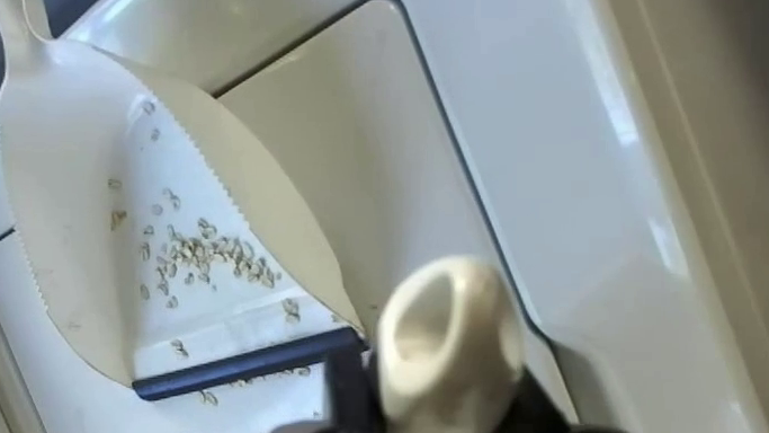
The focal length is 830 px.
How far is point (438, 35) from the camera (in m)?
0.374
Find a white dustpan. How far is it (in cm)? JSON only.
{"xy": [136, 165], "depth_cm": 51.8}
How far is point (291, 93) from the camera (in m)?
0.437
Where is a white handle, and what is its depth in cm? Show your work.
Pixel: (452, 334)
Endpoints: (380, 381), (520, 375)
Size in the image = √((520 - 380)² + (381 - 375)²) = 140 px
Actual size ≈ 2.6 cm
Distance from the camera = focal length · actual size / size in the image = 830 · 2.6 / 140 = 15.4 cm
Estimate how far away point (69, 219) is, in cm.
52.4
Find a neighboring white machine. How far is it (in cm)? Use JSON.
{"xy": [527, 94], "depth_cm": 35.4}
